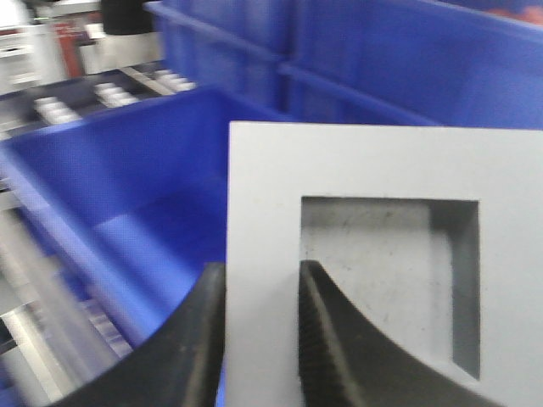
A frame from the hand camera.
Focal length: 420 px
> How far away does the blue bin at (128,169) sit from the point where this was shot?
~63.3 cm.
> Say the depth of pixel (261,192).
~11.0 cm.
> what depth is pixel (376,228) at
~12.2 cm.
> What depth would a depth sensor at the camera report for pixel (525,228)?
~11.1 cm.
